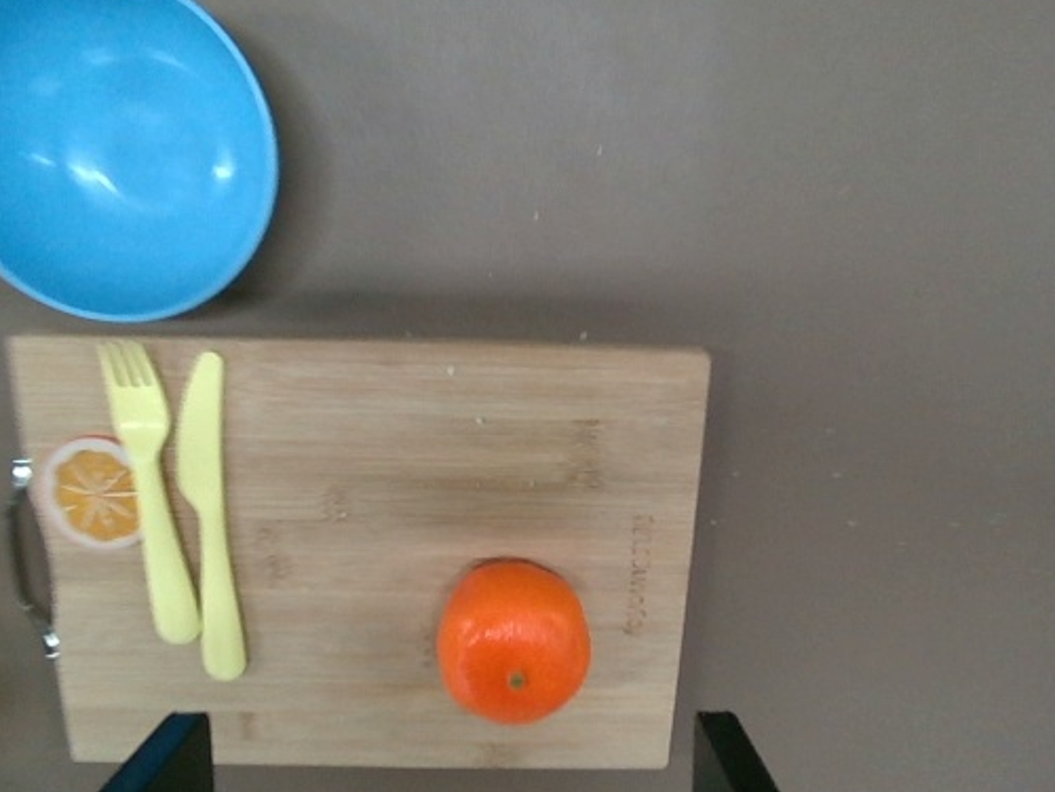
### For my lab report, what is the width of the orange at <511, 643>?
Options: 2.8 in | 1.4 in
2.8 in

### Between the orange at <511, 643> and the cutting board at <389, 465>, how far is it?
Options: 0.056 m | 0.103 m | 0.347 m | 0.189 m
0.103 m

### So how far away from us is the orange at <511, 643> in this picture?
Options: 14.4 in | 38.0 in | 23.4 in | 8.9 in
14.4 in

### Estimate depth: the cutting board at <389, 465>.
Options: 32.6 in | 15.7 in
15.7 in

